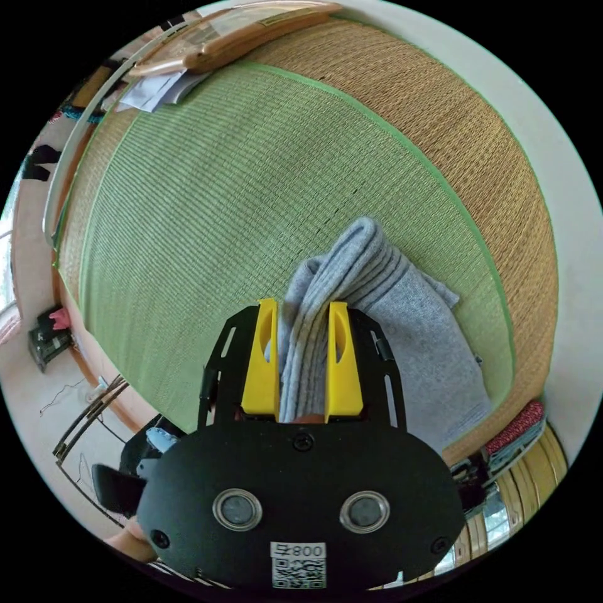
Measured from the camera, the spot at (300,184) is 13.1 centimeters away.
Measured from the camera, the spot at (146,333) is 19.9 centimeters away.
Measured from the camera, the spot at (431,235) is 13.0 centimeters away.
